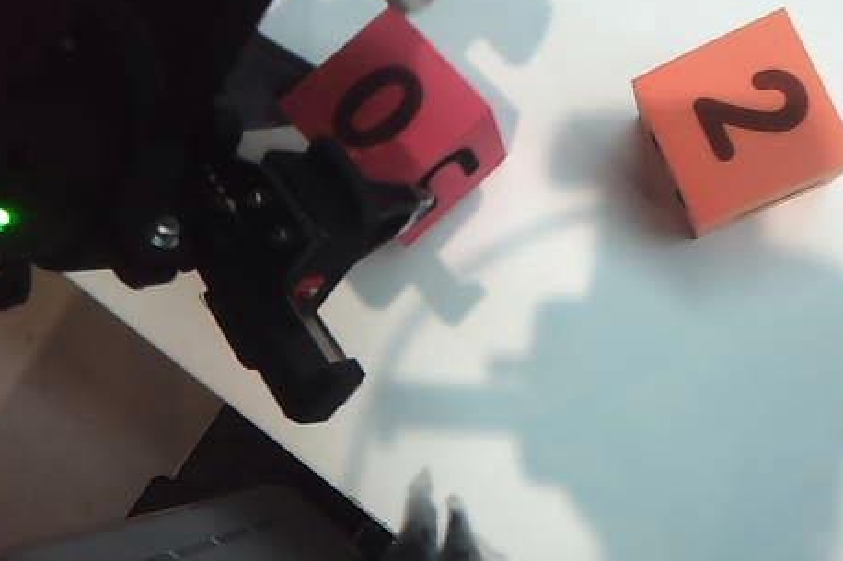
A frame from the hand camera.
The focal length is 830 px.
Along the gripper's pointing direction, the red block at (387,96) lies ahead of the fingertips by 0.188m.
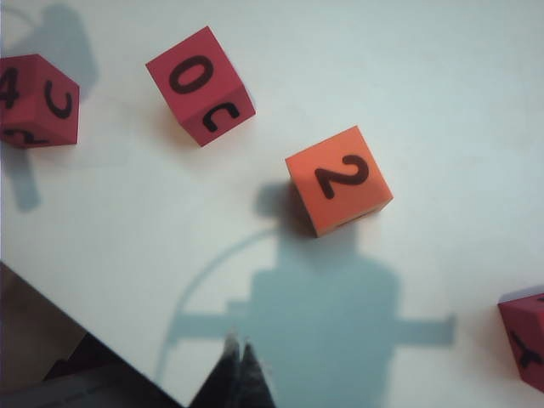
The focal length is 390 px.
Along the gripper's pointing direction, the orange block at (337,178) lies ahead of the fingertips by 0.151m.
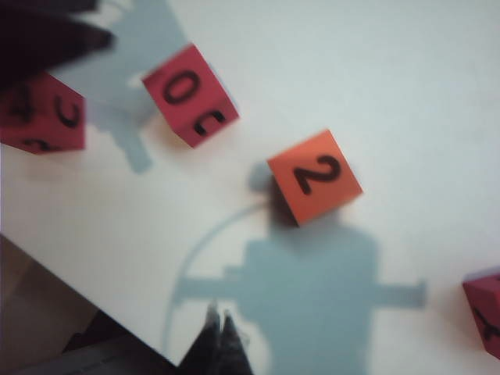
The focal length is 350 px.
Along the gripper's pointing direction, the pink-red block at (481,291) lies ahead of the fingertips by 0.111m.
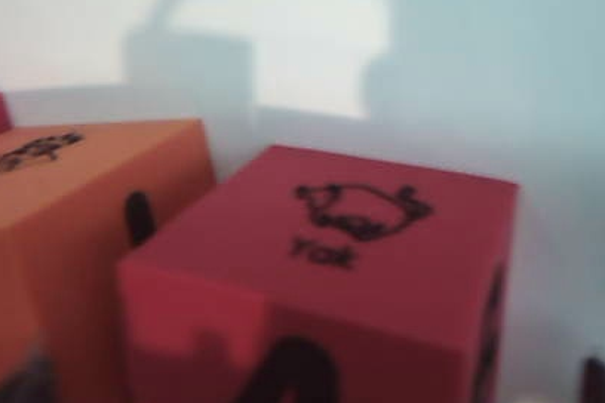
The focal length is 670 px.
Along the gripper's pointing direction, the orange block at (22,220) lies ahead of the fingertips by 0.016m.
